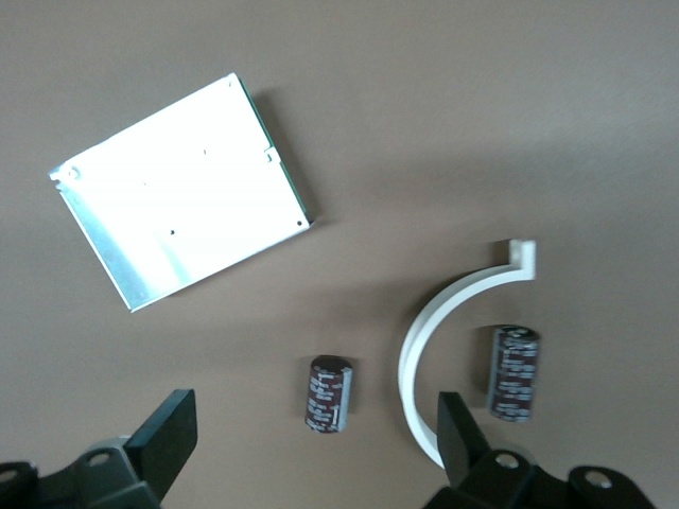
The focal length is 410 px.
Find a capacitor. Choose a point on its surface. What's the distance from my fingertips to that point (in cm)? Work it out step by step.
Where the fingertips would meet: at (317, 414), depth ≈ 16.4 cm
Capacitor: at (331, 371), depth ≈ 28.1 cm
Ahead = object depth - fingertip depth = 28.1 - 16.4 = 11.7 cm
Right of the fingertips ≈ 0.3 cm
Down from the fingertips ≈ 1.5 cm
Straight-line distance = √(ahead² + right² + down²) = √(11.7² + 0.3² + 1.5²) = 11.8 cm
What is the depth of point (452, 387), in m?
0.309
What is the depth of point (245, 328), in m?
0.304
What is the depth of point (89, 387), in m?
0.315
